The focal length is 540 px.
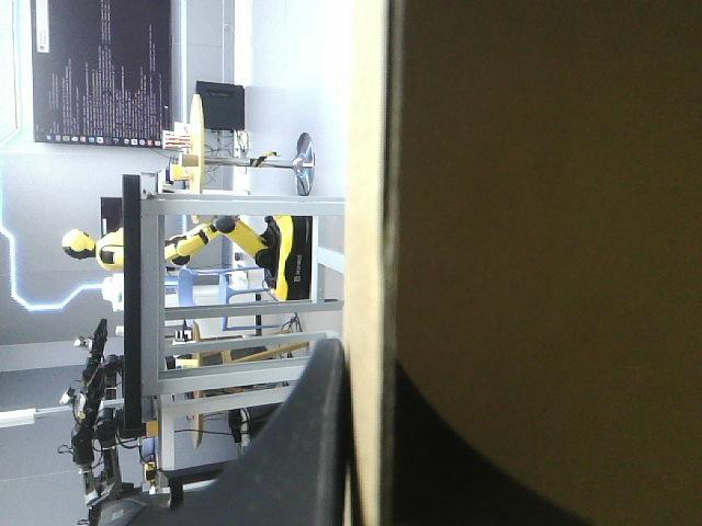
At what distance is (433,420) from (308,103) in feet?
10.616

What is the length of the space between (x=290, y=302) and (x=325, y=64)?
51.03 inches

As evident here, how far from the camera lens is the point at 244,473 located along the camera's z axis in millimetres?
70

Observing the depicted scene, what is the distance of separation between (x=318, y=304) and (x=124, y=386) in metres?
1.274

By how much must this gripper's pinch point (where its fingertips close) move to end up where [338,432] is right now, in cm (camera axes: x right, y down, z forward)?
(-0.3, -0.1, -3.6)

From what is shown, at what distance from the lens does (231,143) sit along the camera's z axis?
5.003 meters

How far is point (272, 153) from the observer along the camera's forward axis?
340.6cm

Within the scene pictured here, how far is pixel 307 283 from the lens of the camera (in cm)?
290.6

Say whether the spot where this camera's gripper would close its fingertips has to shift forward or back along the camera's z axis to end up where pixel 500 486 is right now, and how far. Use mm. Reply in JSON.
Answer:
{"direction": "back", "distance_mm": 55}

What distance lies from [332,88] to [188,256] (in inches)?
46.29

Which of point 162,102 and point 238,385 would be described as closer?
point 238,385

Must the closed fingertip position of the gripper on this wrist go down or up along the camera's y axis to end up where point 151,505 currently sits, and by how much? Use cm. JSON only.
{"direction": "down", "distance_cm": 75.4}

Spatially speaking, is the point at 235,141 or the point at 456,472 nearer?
the point at 456,472

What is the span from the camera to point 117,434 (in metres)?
1.647

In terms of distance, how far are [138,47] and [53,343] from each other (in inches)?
106.18

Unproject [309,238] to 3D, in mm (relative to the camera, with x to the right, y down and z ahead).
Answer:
(-198, 13, 2905)

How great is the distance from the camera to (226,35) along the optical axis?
5.174 m

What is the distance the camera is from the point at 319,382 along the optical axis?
0.311 ft

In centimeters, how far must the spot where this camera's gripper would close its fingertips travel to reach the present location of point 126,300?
149.8

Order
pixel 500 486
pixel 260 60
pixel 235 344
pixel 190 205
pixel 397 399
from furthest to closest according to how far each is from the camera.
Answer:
1. pixel 260 60
2. pixel 235 344
3. pixel 190 205
4. pixel 397 399
5. pixel 500 486

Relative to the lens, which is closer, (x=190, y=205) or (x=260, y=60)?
(x=190, y=205)

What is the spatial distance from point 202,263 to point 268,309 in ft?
7.797

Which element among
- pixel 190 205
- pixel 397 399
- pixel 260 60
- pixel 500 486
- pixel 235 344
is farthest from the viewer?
pixel 260 60

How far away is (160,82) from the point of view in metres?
5.010

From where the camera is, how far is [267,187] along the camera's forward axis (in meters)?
4.169

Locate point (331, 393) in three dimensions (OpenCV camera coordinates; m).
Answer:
(-0.003, 0.027, 0.092)

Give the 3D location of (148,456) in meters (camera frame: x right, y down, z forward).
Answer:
(-0.637, 0.711, 1.762)
